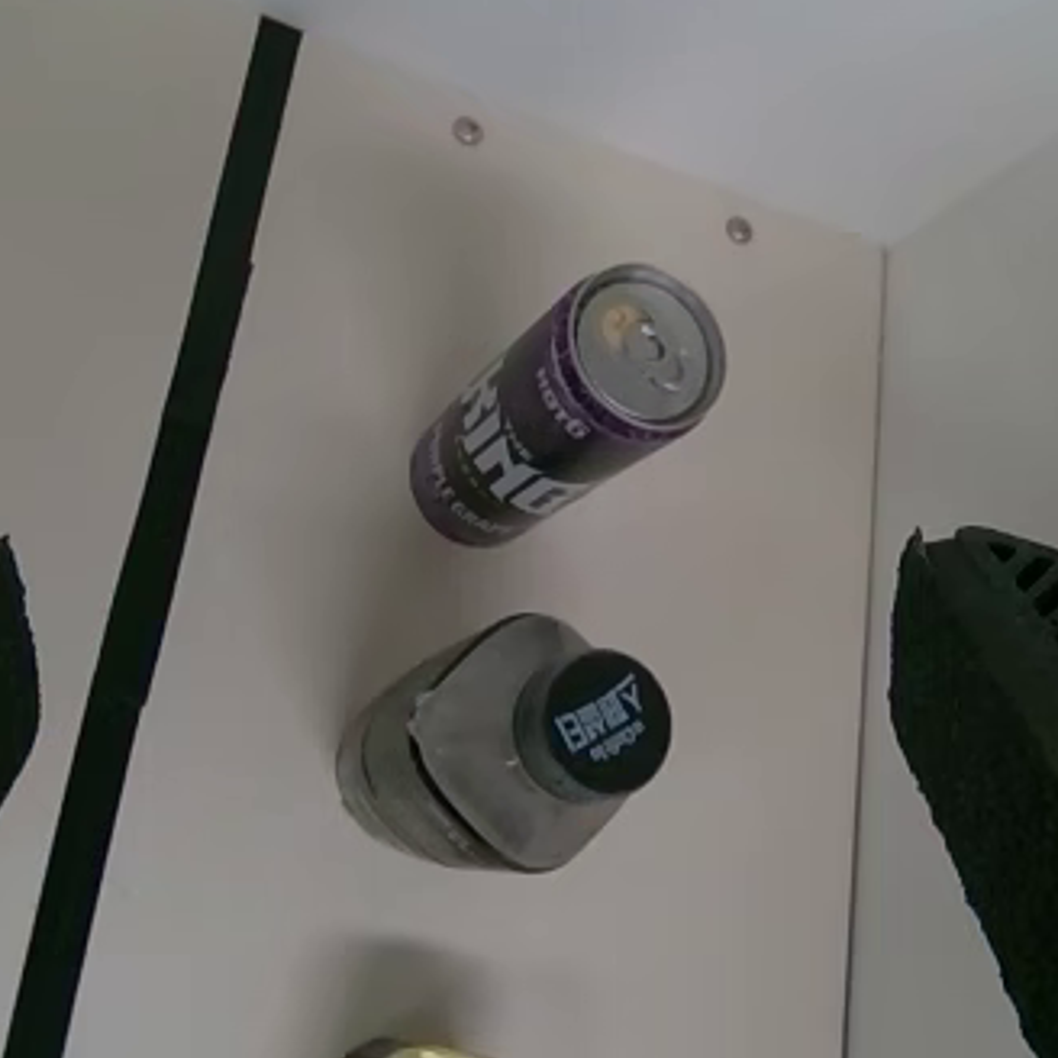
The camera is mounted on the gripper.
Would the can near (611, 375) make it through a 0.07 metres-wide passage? Yes
